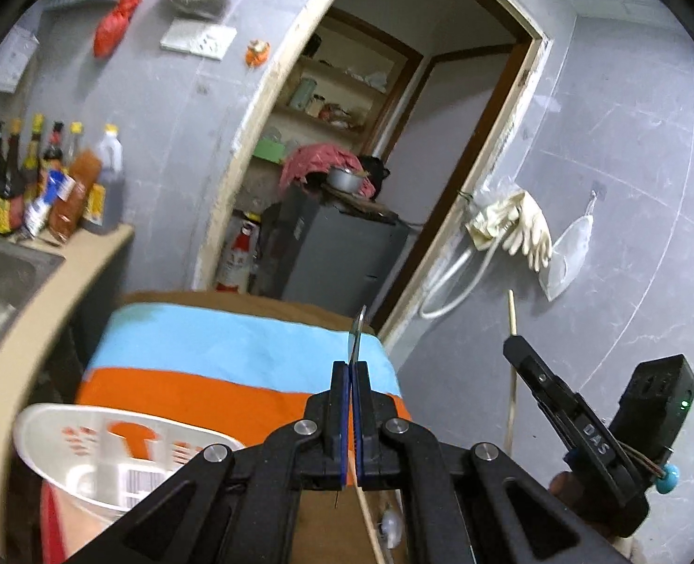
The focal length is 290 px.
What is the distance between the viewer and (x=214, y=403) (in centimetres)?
31.6

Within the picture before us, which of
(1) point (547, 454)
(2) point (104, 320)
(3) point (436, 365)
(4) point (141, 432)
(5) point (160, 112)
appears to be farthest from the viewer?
(3) point (436, 365)

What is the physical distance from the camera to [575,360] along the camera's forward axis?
55.9cm

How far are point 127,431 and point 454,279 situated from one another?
1.024 meters

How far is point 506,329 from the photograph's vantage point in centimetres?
78.4

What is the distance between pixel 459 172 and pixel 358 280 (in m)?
0.690

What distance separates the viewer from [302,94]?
5.305 feet

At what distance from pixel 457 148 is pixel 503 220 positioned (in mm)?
637

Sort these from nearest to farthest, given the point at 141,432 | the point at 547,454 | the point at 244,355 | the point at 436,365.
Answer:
1. the point at 141,432
2. the point at 244,355
3. the point at 547,454
4. the point at 436,365

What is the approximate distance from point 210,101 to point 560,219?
99.6cm

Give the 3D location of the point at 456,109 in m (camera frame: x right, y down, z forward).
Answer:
(0.572, -0.920, 1.249)

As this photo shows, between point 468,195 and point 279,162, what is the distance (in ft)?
4.265

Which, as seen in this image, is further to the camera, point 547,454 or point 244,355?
point 547,454

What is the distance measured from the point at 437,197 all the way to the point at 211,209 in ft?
3.273

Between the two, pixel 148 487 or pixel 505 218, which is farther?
pixel 505 218

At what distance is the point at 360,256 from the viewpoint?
4.302 feet

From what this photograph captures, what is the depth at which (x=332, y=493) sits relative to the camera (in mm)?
280

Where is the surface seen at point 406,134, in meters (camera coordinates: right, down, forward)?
(0.374, -0.947, 1.646)

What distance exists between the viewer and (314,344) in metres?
0.508

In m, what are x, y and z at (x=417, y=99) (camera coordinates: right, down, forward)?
(0.466, -1.227, 1.612)

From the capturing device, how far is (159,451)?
0.577ft

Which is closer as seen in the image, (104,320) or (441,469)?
(441,469)

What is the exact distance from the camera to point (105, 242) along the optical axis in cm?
47.8
